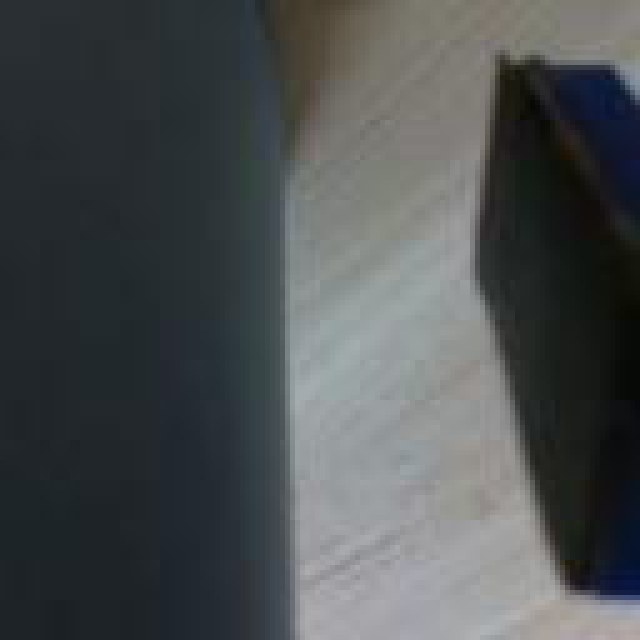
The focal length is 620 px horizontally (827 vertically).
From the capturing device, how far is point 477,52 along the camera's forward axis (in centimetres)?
10.8

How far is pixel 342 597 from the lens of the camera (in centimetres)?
17.0

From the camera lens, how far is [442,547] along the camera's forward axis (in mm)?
163

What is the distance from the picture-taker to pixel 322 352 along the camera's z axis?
13.4 centimetres

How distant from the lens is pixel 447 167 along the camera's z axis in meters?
0.117

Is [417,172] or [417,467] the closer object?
[417,172]

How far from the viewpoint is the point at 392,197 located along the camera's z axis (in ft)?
0.390

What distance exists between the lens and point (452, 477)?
15.2cm

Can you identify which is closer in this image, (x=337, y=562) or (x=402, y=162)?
(x=402, y=162)

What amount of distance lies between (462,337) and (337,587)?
6.7cm

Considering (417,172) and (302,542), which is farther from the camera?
(302,542)

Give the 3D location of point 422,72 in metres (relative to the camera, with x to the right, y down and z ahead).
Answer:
(0.018, -0.032, 0.109)

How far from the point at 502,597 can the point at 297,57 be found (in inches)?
4.93

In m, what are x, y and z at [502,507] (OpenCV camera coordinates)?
(0.046, 0.036, 0.157)

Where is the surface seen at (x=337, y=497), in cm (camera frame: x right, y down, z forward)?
(0.4, 3.3, 15.3)

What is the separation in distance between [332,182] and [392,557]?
8.3 centimetres

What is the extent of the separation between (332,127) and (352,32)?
0.042 feet

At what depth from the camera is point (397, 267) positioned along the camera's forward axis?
0.412ft

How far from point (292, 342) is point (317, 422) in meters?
0.018

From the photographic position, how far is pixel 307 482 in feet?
0.494

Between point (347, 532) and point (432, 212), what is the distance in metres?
0.070
